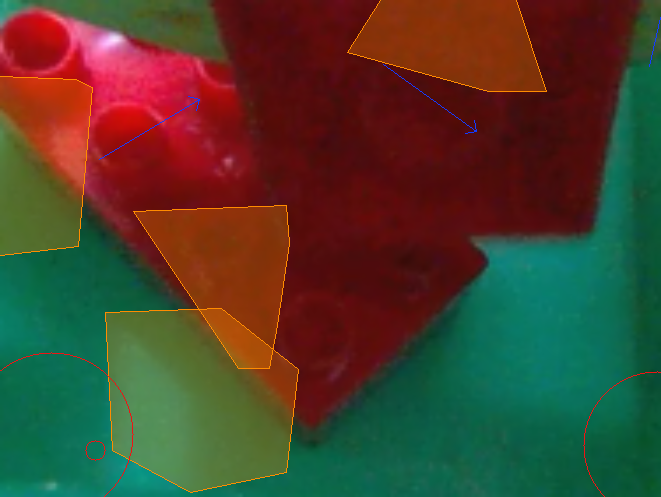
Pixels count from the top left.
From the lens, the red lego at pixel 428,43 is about seventy millimetres away.
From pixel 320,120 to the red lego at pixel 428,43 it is twelve millimetres.
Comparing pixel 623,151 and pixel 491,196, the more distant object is pixel 623,151.
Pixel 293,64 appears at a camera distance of seventy-three millimetres.
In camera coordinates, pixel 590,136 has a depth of seventy-five millimetres.
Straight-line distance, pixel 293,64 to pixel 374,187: fifteen millimetres.
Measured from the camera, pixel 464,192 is eighty-two millimetres away.
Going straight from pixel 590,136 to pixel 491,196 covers eleven millimetres.
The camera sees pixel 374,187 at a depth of eighty-three millimetres.
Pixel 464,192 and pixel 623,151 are sixty-seven millimetres apart.
